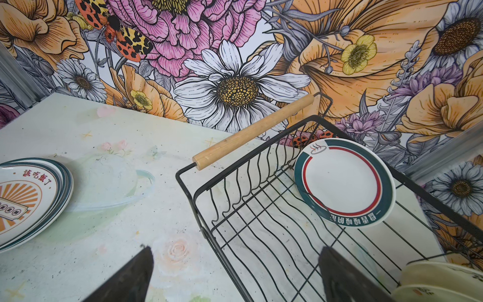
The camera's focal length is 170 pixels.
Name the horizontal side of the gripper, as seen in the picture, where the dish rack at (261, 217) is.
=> right
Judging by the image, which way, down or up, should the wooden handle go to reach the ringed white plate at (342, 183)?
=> down
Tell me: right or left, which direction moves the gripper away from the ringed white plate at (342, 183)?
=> left
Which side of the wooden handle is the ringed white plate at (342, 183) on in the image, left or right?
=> right
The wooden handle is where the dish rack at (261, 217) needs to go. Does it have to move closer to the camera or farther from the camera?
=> closer
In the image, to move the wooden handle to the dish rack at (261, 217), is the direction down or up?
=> down
